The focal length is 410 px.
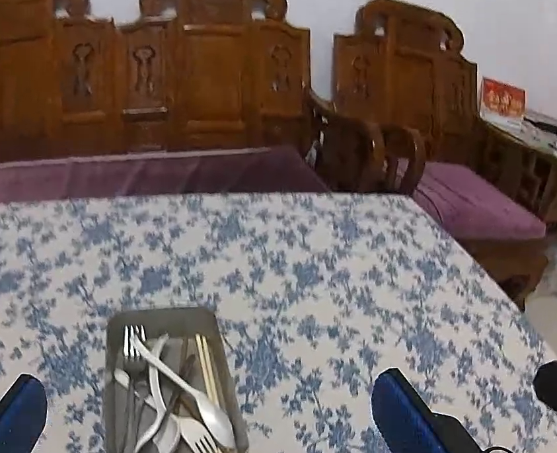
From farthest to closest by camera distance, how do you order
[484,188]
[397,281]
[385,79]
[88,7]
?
1. [385,79]
2. [484,188]
3. [88,7]
4. [397,281]

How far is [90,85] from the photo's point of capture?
1.260 m

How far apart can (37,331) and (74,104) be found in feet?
3.538

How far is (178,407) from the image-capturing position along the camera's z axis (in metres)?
0.376

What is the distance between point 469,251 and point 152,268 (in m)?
0.953

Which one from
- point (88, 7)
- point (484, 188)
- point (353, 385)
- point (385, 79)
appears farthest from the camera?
point (385, 79)

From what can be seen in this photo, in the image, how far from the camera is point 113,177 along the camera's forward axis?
3.772 ft

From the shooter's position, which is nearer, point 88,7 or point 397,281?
point 397,281

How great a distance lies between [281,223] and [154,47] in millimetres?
922

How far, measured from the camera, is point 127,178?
3.774 feet

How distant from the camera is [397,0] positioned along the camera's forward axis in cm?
143.4

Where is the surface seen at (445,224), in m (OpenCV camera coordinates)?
(0.483, -0.013, 1.102)

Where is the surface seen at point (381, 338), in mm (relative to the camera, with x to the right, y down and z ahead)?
(142, 147, 521)

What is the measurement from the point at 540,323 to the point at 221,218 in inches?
56.30

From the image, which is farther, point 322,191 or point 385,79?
point 385,79

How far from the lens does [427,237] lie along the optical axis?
0.796 meters

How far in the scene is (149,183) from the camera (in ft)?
3.738

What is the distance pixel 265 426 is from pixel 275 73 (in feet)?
4.230

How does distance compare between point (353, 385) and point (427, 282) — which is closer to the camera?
point (353, 385)

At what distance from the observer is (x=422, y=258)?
72.3 centimetres

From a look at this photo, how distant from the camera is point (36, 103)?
1.218 metres

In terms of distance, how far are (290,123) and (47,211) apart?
98.0 centimetres

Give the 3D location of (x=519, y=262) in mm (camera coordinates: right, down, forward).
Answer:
(851, 104, 1238)
